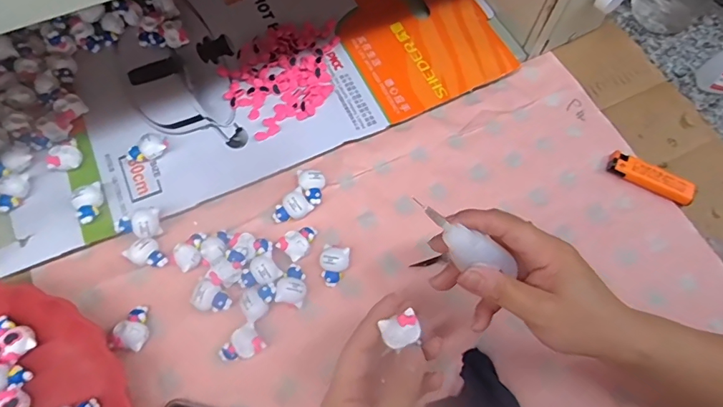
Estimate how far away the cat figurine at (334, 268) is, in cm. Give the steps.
Edges: (332, 245), (332, 286)
Physical size: about 3.6 cm
Apparent size = 286 - 245 = 41 px
Focal length: about 460 px
Depth = focal length * physical size / apparent size = 460 * 3.6 / 41 = 40.4 cm
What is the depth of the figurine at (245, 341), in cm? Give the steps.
Edges: (221, 358), (258, 334)
Physical size: about 3.6 cm
Apparent size = sqrt((258 - 221)^2 + (358 - 334)^2) = 44 px
Depth = focal length * physical size / apparent size = 460 * 3.6 / 44 = 37.6 cm
